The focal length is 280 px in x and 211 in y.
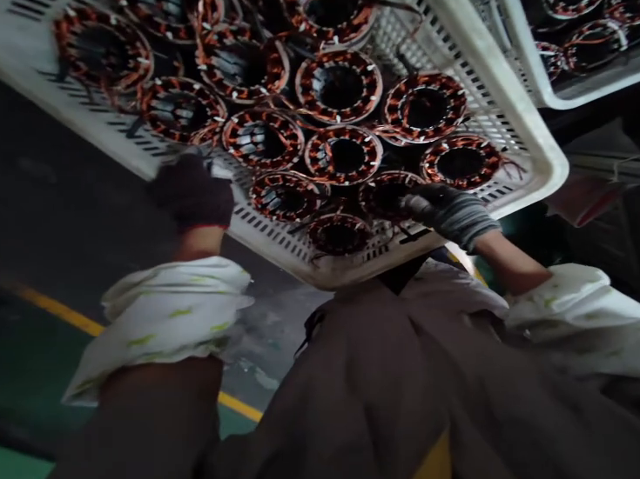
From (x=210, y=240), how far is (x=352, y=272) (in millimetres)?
223

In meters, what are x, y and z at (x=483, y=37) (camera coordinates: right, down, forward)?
(0.160, -0.263, 0.229)

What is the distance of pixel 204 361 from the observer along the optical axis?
0.262 meters

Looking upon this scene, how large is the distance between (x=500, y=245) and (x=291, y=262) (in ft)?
0.975

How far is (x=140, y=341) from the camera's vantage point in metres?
0.240

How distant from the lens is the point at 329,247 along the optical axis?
0.512m

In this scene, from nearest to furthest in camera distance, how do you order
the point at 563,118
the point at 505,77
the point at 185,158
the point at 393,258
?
the point at 505,77 → the point at 185,158 → the point at 393,258 → the point at 563,118

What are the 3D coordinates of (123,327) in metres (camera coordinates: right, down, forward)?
(-0.150, 0.088, 0.245)

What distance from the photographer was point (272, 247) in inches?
17.67

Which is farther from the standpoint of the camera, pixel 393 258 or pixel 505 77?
pixel 393 258

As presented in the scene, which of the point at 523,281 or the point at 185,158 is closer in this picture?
the point at 523,281

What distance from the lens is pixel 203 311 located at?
26.6 cm

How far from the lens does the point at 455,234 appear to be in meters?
0.308

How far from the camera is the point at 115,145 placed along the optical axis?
0.365m

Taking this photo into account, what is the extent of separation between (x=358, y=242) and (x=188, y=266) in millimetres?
283

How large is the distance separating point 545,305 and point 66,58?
0.656 m

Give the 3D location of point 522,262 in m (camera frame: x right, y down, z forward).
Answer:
(0.214, 0.033, 0.273)

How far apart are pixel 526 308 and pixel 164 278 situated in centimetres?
35.0

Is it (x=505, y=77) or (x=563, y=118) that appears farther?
(x=563, y=118)

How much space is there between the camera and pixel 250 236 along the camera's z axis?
433 millimetres

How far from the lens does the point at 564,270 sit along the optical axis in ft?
0.901

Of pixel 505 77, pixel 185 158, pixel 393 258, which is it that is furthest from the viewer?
pixel 393 258

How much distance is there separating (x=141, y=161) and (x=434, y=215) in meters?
0.387
